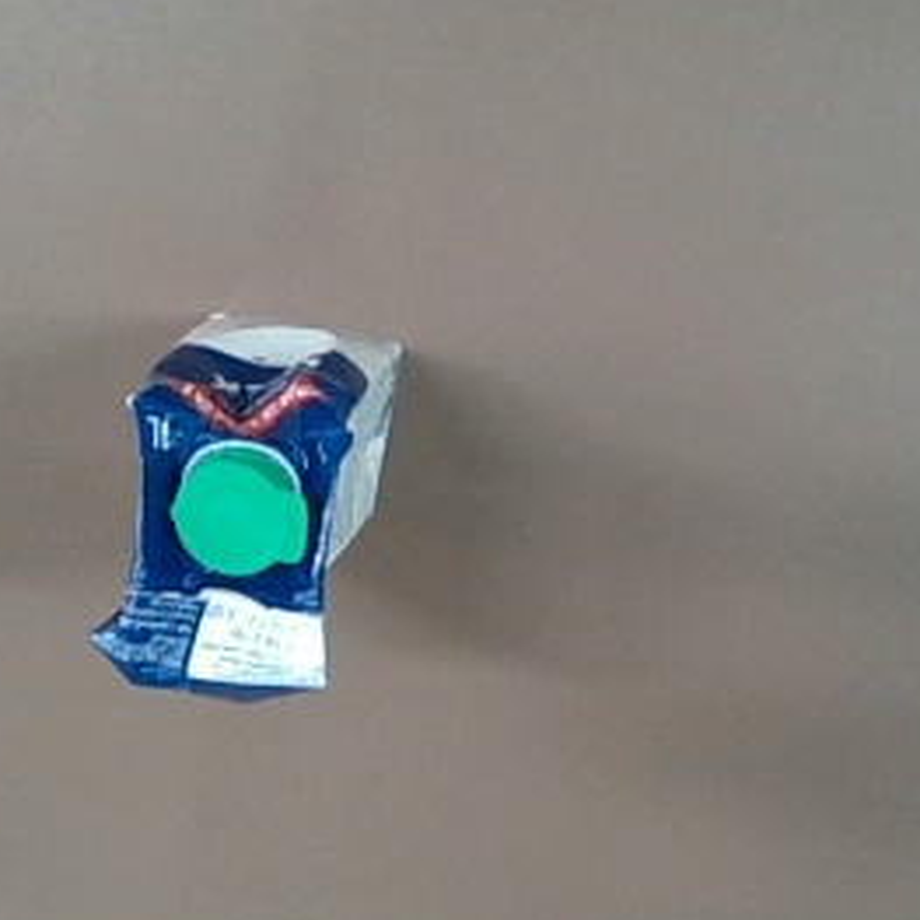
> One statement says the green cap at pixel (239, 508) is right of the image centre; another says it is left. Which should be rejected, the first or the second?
the first
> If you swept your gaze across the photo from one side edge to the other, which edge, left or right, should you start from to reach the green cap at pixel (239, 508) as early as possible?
left
